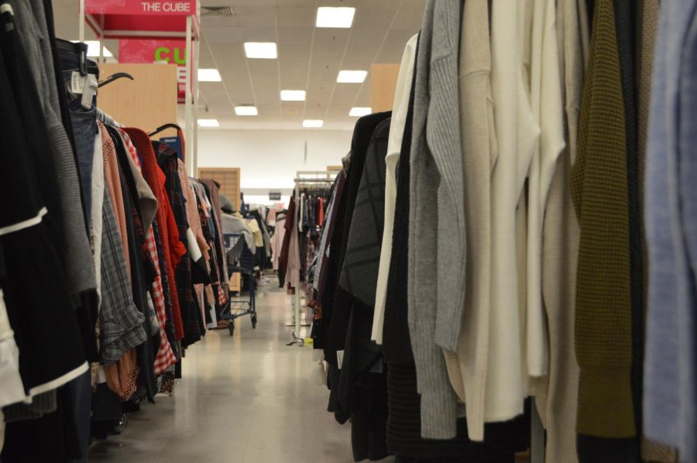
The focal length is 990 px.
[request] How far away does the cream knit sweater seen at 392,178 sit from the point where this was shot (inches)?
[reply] About 86.7 in from the camera.
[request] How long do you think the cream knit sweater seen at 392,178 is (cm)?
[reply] That's around 68.0 cm.
